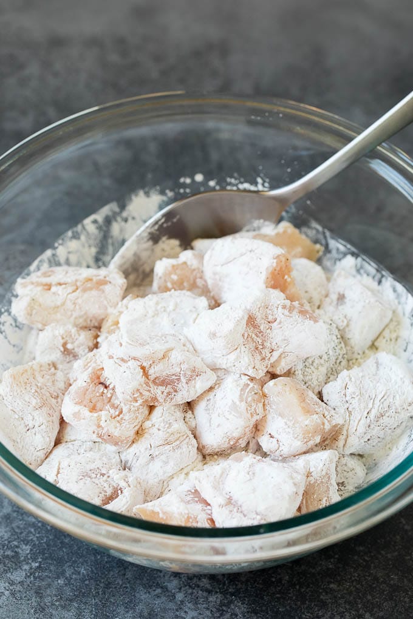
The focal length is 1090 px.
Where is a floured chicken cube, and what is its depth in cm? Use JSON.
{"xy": [258, 335], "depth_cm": 42.0}
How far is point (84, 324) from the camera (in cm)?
46.0
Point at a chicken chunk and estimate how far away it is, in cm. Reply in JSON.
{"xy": [249, 490], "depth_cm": 38.2}
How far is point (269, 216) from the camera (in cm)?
50.4
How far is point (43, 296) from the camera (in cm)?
45.8
